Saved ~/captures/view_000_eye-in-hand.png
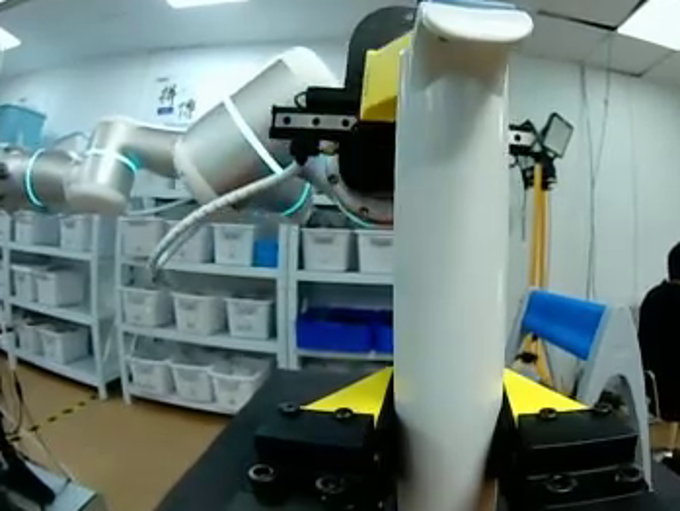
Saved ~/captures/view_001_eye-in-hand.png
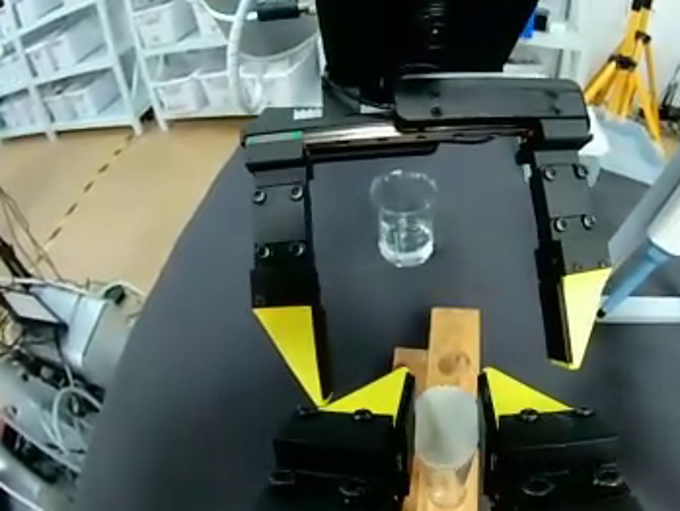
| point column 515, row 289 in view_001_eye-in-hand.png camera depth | 1.3 feet |
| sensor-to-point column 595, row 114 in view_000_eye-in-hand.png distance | 8.3 feet |
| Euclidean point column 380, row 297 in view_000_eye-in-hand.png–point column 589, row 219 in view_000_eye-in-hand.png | 5.2 feet |
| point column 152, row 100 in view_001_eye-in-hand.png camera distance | 7.2 feet |
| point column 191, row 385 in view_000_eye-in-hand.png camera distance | 7.6 feet |
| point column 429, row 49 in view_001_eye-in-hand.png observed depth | 0.4 feet |
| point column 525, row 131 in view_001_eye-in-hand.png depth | 0.5 feet |
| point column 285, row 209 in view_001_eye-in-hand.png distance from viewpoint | 0.5 feet |
